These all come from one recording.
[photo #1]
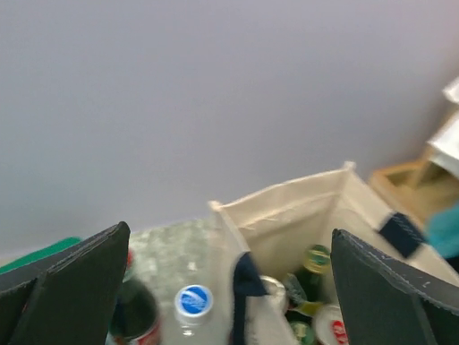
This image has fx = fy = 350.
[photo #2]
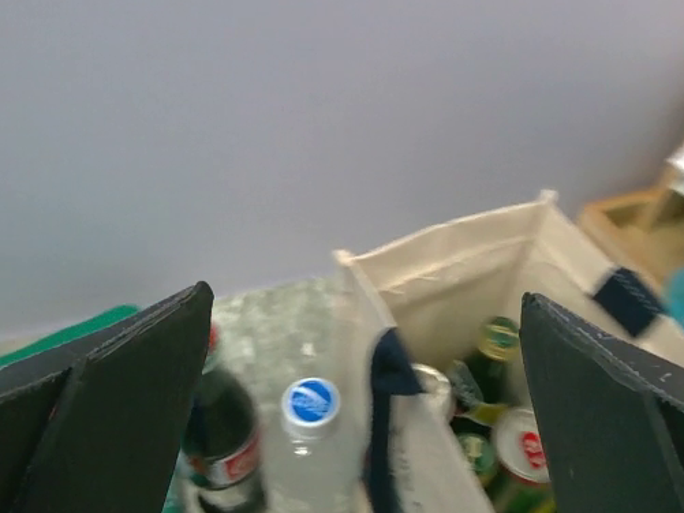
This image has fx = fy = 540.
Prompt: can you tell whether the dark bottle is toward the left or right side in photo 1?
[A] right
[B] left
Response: [A] right

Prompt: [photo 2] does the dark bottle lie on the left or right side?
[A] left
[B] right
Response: [B] right

